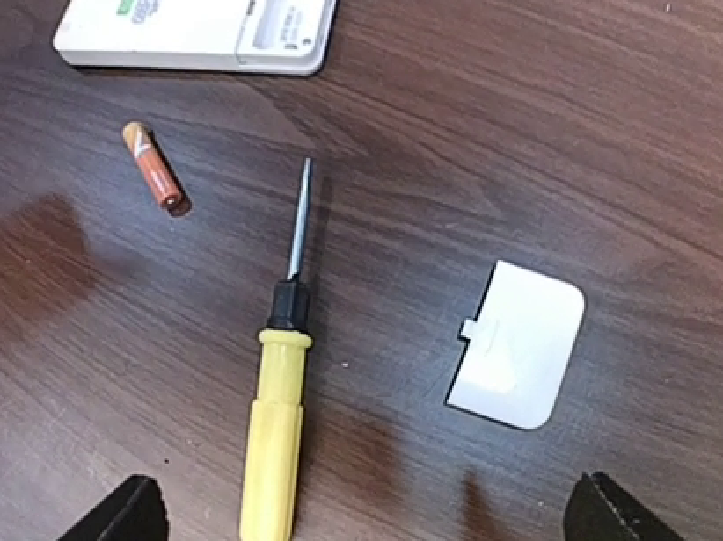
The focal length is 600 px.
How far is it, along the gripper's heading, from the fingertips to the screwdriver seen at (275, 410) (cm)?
8.5 cm.
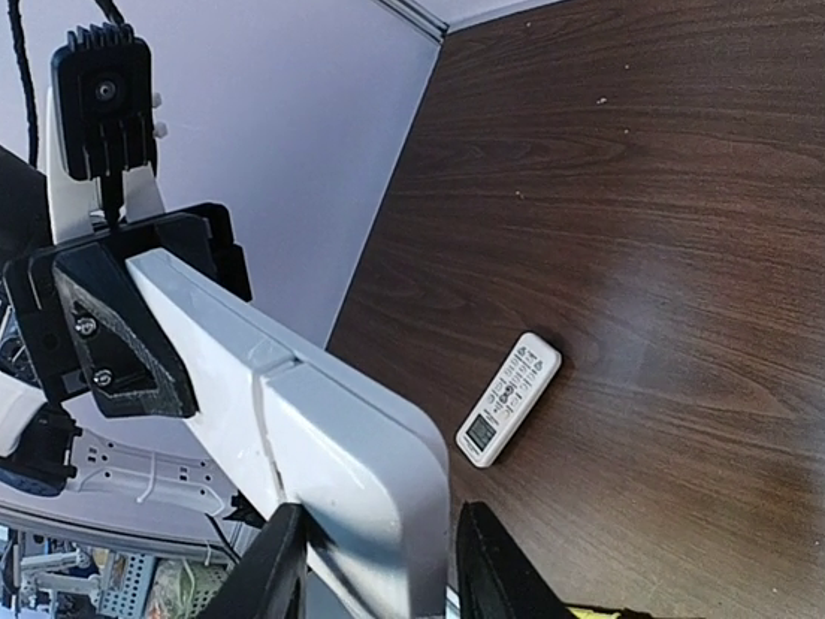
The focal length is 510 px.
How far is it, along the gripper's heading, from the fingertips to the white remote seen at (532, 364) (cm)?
29.7 cm.
